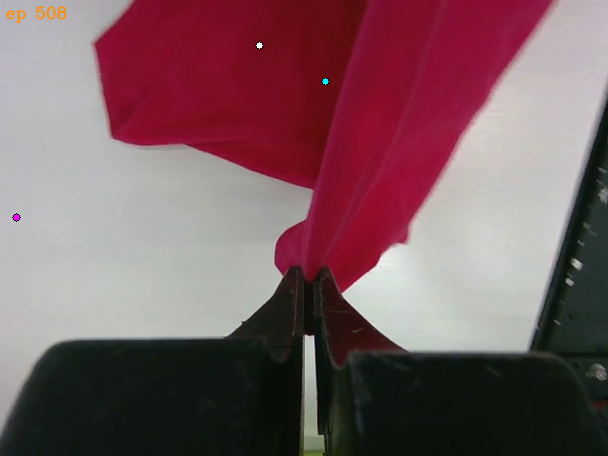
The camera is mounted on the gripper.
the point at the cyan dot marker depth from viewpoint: 27.2 centimetres.
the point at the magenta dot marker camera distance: 32.9 centimetres.
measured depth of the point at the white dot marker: 26.5 centimetres.
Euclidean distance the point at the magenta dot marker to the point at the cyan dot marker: 29.7 centimetres.
